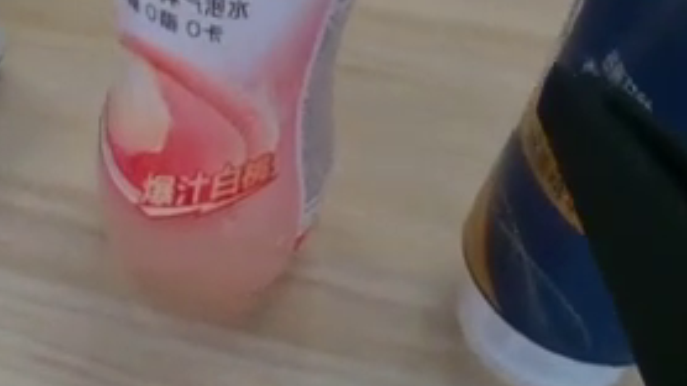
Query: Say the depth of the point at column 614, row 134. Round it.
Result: 11 cm
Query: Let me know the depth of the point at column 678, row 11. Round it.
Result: 18 cm
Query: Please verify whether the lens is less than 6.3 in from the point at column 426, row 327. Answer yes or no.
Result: no
